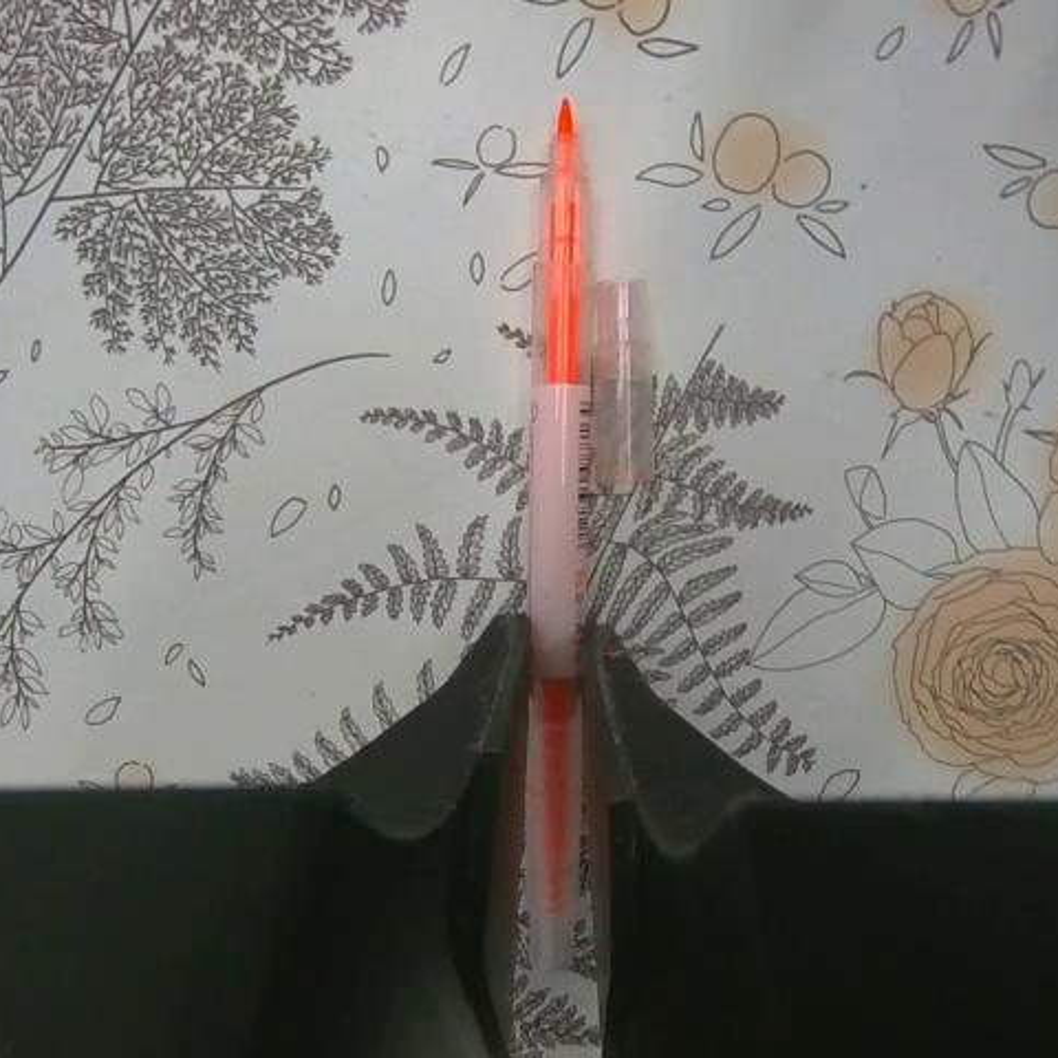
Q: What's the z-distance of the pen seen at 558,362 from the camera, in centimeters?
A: 13.9cm
